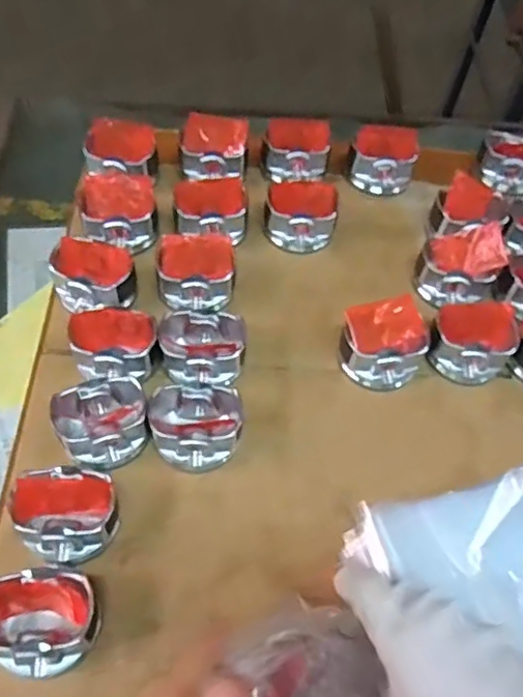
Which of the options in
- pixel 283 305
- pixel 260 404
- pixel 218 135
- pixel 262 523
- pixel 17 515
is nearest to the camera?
pixel 17 515

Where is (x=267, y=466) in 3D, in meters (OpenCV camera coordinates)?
(0.005, 0.095, 0.507)

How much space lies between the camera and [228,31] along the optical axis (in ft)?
6.677

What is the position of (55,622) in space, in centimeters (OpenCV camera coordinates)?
(-14.1, 18.7, 42.4)

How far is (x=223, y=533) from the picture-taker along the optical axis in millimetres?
479

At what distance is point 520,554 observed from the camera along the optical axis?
18.29 inches

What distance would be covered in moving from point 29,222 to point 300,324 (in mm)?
332

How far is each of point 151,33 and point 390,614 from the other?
220.3 centimetres

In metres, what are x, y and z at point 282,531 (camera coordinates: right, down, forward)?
(0.016, 0.140, 0.477)

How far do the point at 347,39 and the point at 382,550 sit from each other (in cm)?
169.2

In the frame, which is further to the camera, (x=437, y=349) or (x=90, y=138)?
(x=90, y=138)

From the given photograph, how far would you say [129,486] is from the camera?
48.8 cm

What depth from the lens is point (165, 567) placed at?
46.0 cm

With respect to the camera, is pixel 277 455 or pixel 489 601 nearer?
pixel 489 601

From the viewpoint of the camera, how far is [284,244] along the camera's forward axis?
2.079 ft

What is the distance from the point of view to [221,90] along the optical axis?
2.161 meters

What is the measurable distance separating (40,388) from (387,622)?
1.136 ft

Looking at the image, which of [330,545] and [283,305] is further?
[283,305]

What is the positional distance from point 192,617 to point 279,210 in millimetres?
378

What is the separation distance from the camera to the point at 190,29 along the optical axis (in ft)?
6.863

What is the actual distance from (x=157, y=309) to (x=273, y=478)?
0.205 m

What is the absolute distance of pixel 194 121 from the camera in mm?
663

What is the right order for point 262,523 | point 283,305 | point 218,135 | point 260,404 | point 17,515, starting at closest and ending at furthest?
point 17,515
point 262,523
point 260,404
point 283,305
point 218,135
